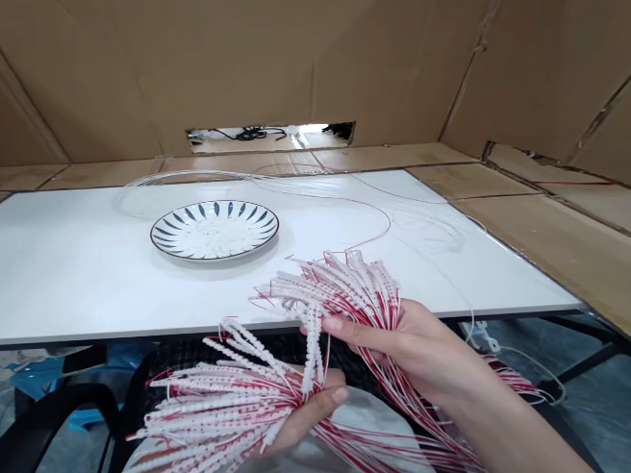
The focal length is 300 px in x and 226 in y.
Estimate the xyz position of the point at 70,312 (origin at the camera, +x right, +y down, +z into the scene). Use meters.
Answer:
(-0.285, 0.118, 0.314)

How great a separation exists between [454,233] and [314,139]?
558 millimetres

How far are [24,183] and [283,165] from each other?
0.548 metres

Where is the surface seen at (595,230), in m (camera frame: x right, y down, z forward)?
(0.394, -0.010, 0.498)

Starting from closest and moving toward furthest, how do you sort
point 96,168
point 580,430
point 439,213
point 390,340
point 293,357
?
point 390,340, point 293,357, point 439,213, point 96,168, point 580,430

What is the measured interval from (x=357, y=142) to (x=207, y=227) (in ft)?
1.738

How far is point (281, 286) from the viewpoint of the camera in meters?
0.256

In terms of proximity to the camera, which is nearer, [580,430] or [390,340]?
[390,340]

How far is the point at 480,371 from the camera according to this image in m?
0.197

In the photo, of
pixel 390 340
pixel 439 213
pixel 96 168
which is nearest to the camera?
pixel 390 340

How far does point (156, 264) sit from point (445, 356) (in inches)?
13.81

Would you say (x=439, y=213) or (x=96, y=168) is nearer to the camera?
(x=439, y=213)

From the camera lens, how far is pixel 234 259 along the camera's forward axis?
0.390 meters

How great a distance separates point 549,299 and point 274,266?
309 millimetres

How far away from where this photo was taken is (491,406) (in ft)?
0.630

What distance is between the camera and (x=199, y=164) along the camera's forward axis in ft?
2.216

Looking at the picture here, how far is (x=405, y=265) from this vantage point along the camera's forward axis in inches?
15.94

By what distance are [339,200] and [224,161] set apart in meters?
0.328

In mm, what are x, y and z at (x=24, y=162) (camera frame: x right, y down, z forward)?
(-674, -228, 619)

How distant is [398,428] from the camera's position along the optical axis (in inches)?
13.50

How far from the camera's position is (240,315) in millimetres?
319

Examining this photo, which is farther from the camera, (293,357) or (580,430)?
(580,430)

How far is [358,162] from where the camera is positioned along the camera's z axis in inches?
28.12
